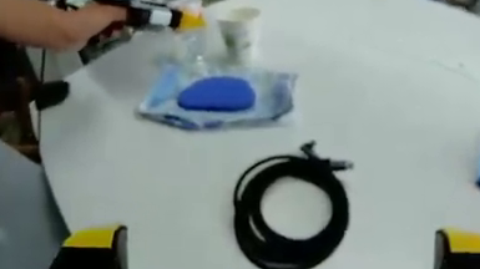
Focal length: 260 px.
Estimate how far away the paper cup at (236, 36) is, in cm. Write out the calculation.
Real size: about 5.6 cm
Endpoints: (222, 36), (257, 36)
Size in the image = 257 - 222 = 35 px
Depth = focal length * real size / size in the image = 260 * 5.6 / 35 = 41.6 cm
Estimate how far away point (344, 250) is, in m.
0.19
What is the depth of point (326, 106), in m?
0.34
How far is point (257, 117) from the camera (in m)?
0.32
